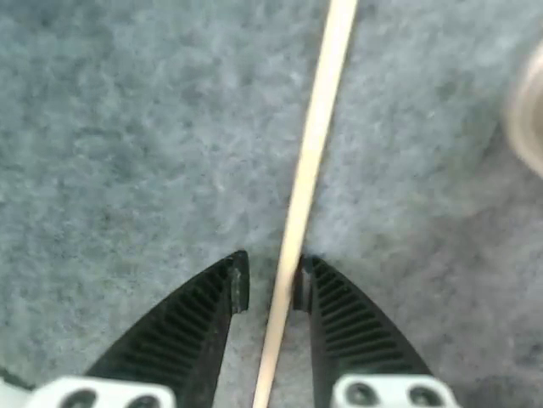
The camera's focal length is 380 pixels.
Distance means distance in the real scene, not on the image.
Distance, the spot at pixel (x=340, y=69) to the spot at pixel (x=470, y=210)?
Roughly 5.6 cm.
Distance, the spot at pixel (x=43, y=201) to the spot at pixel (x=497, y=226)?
Roughly 13.4 cm.
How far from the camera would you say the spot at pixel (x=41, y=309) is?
Roughly 13.4 cm.
